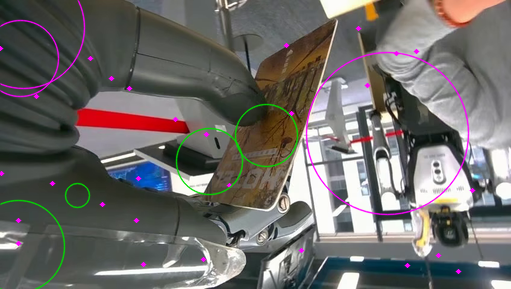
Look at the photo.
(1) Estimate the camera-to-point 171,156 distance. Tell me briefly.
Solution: Roughly 44.6 in from the viewpoint.
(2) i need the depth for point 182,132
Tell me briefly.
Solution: That's 46.7 in.
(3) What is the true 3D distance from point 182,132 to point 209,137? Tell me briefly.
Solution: The distance is about 5.1 in.
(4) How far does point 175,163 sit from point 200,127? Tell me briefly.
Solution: I'd say 7.4 in.
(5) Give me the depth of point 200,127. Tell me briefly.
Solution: 45.6 in, roughly.
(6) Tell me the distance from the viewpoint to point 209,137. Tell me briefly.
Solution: Estimated at 45.2 in.
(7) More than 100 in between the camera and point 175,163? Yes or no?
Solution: No
